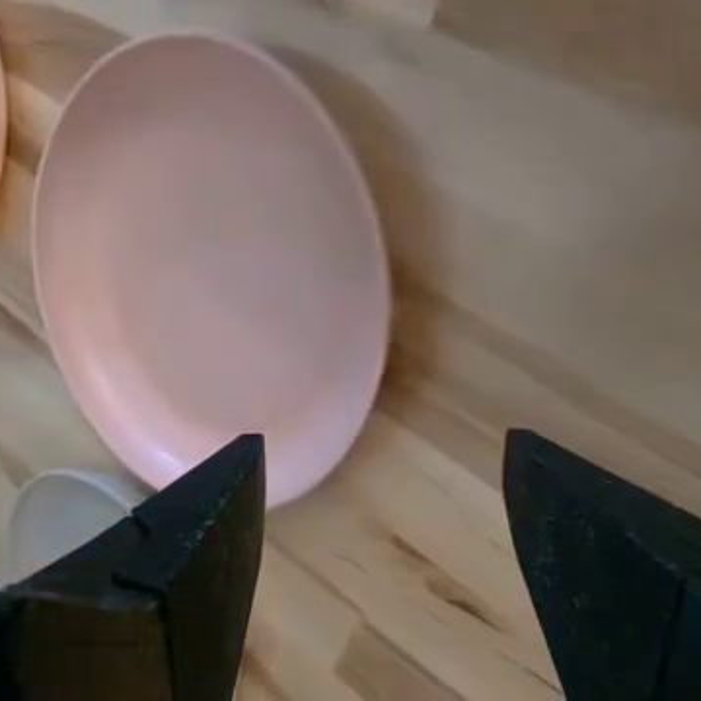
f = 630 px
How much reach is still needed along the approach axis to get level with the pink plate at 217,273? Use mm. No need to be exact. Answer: approximately 183 mm
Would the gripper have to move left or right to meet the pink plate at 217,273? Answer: left
